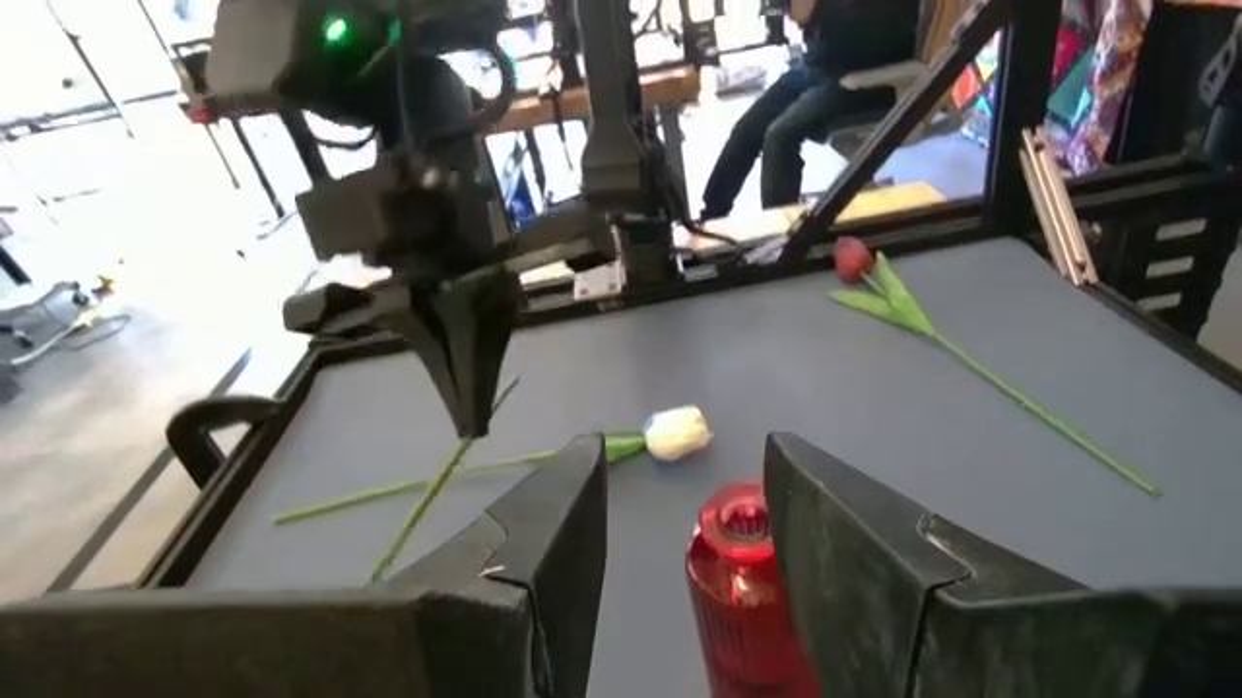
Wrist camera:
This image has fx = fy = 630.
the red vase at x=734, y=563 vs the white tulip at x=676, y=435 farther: white tulip
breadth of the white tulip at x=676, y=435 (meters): 0.05
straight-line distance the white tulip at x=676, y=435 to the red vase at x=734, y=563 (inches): 9
